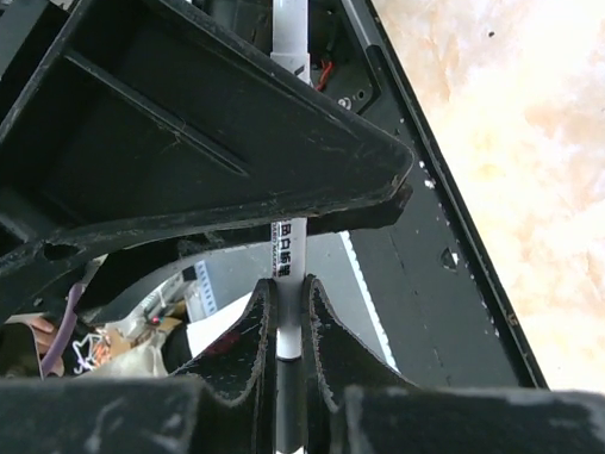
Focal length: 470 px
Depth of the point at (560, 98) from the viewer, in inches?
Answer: 11.8 inches.
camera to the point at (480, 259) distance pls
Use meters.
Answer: 0.362 meters.
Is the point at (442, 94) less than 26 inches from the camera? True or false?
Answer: True.
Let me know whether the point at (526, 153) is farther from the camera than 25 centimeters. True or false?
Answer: True.
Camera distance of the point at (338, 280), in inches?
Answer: 19.6 inches.
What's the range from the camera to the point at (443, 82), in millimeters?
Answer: 372 millimeters.
